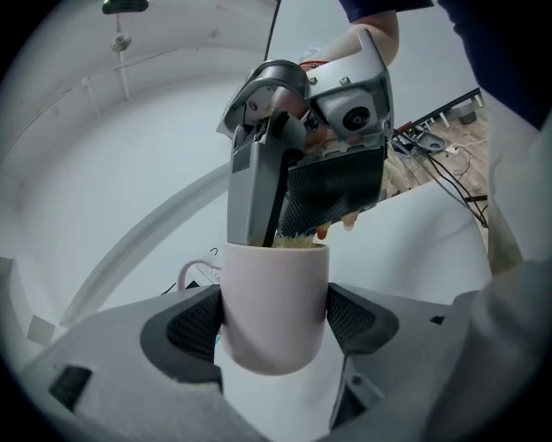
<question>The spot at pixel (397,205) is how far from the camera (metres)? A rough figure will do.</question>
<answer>approximately 0.28 m</answer>
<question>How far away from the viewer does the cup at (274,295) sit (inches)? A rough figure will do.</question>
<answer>approximately 2 in</answer>
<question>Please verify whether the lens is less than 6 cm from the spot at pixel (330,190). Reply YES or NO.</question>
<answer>NO</answer>
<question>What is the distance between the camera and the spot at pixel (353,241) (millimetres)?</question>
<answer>approximately 336 mm</answer>
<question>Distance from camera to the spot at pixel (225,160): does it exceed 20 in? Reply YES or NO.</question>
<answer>YES</answer>
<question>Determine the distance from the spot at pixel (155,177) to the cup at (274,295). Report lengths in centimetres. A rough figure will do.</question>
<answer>approximately 113 cm</answer>
